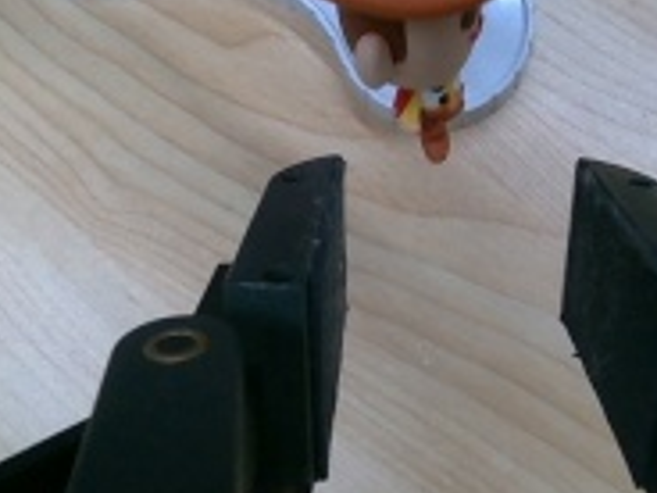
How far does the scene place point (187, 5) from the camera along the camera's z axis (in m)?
0.246

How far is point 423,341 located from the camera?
0.739ft

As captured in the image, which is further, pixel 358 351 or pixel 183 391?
pixel 358 351

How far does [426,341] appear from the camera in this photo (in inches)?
8.86

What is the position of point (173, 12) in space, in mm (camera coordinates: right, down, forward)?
(-49, -74, 246)

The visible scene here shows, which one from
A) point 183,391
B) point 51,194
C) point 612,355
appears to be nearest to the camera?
point 183,391

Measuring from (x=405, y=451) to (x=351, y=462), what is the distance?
0.015 meters

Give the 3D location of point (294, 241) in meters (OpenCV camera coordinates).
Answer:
(-0.004, -0.001, 0.086)

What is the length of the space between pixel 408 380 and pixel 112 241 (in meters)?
0.098

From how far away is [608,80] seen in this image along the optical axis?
226mm

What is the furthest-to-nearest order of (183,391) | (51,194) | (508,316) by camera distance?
(51,194)
(508,316)
(183,391)

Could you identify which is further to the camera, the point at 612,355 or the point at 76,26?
the point at 76,26

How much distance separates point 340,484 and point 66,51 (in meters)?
0.157

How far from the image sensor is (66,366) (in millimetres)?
239

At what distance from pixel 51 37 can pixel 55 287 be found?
8.0 cm

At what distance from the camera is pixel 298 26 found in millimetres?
239

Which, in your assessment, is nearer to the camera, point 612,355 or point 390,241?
point 612,355

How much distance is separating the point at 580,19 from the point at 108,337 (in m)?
0.171

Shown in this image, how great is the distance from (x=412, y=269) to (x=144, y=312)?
3.16 inches

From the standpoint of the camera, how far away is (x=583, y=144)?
0.737 feet

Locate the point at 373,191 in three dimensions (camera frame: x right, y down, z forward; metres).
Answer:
(0.014, -0.017, 0.232)

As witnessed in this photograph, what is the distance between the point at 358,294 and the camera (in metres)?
0.229

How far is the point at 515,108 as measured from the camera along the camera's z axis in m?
0.228
